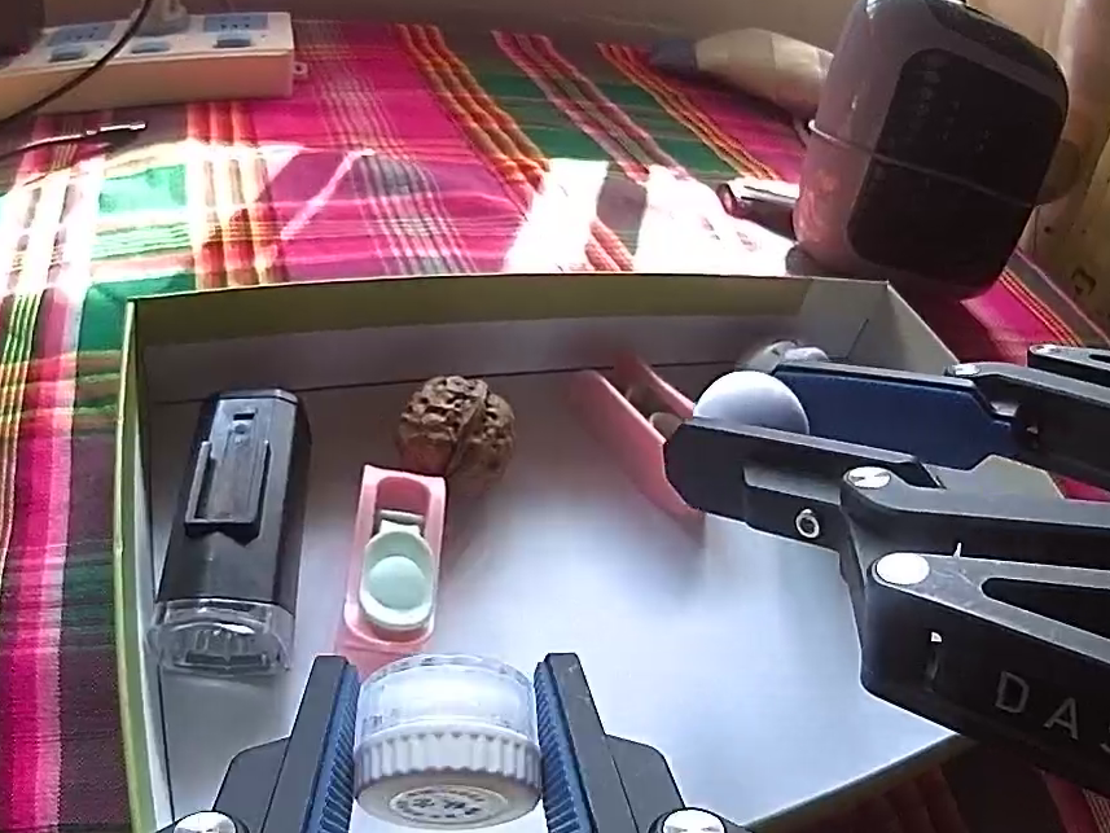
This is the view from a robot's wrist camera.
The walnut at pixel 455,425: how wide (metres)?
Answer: Somewhere near 0.027 m.
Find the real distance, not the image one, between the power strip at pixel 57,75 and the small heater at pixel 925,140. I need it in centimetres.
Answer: approx 37.6 cm
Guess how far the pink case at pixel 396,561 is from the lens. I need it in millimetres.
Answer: Maybe 152 mm.
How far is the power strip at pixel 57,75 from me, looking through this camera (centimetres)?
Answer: The power strip at pixel 57,75 sits about 30.7 cm away.
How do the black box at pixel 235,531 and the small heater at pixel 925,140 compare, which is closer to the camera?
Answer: The black box is closer.
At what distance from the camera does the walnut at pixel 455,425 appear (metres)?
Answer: Approximately 0.180 m.
